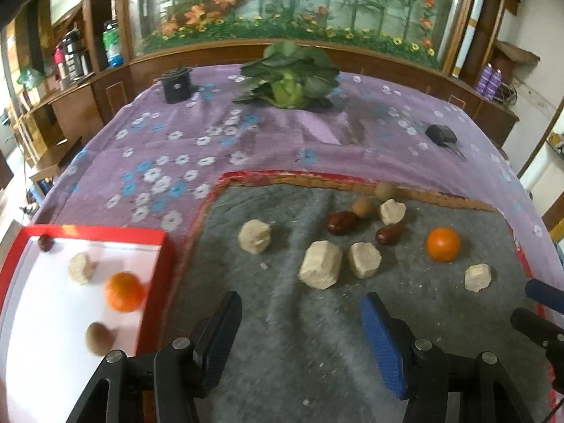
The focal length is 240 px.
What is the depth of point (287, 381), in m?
0.141
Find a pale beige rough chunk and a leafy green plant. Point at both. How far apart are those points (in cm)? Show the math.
Pale beige rough chunk: pixel (319, 267), depth: about 17.1 cm
Leafy green plant: pixel (291, 75), depth: about 30.9 cm
Difference in the image plane: about 27.1 cm
Depth difference = 30.9 - 17.1 = 13.8 cm
Total distance = sqrt(difference in the image plane^2 + depth difference^2) = sqrt(27.1^2 + 13.8^2) = 30.4 cm
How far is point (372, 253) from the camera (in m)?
0.194
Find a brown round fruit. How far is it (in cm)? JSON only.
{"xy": [341, 222], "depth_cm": 20.9}
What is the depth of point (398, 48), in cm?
92.8
